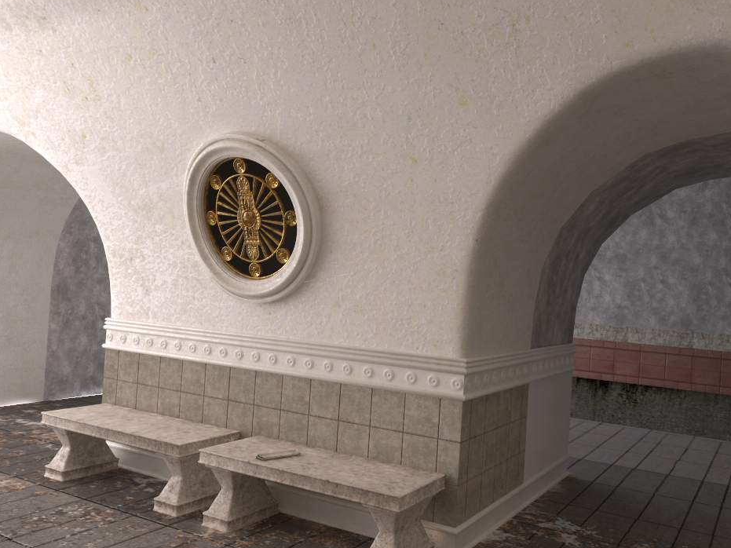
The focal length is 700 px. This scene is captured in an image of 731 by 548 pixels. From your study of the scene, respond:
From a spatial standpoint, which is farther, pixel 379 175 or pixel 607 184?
pixel 607 184

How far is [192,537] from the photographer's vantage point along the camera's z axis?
14.4 ft

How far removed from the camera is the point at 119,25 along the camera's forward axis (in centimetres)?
471

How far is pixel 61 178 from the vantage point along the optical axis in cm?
788

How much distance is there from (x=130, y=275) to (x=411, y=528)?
3.20 meters

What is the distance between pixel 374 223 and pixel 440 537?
2020mm

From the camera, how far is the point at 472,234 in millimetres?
4182

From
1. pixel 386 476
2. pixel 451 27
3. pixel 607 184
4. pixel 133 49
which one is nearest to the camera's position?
pixel 451 27

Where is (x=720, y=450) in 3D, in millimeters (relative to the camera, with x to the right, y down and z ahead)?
(4098, 2035, 7976)

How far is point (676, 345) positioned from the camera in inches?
439

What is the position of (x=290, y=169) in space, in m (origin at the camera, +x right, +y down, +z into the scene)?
(-0.50, -0.69, 4.65)

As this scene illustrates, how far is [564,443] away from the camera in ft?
20.8

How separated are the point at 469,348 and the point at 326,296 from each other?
1081 millimetres

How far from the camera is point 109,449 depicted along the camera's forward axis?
5759mm

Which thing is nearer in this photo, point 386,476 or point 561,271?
point 386,476

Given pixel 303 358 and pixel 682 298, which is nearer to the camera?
pixel 303 358

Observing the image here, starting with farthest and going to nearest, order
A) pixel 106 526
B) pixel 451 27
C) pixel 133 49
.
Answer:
pixel 133 49, pixel 106 526, pixel 451 27

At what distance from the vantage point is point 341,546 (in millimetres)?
4362

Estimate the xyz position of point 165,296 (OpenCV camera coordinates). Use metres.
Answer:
(-1.62, 0.18, 5.65)

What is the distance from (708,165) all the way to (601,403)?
273 inches

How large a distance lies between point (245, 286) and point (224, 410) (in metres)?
0.98

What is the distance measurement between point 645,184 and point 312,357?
3.15 meters

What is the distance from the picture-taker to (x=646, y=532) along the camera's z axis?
4.96 metres
